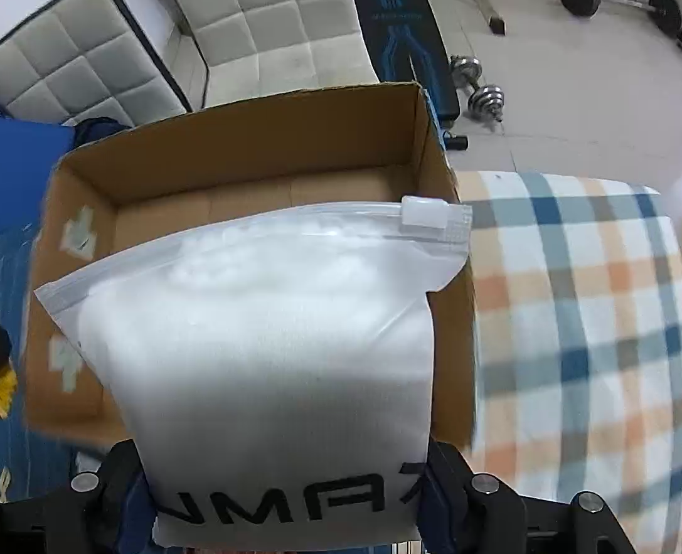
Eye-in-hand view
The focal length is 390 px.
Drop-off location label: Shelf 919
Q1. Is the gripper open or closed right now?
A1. The gripper is partly open, with its jaws on either side of a white bag.

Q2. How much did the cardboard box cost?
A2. The photo can't show that.

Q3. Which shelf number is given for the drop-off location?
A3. Shelf 919.

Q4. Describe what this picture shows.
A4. A white zip bag with black lettering is held by a black gripper over an open cardboard box, with a checked cloth to the right and padded seats and dumbbells in the background.

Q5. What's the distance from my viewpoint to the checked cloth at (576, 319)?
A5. approximately 12.0 in

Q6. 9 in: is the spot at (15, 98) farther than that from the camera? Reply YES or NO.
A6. YES

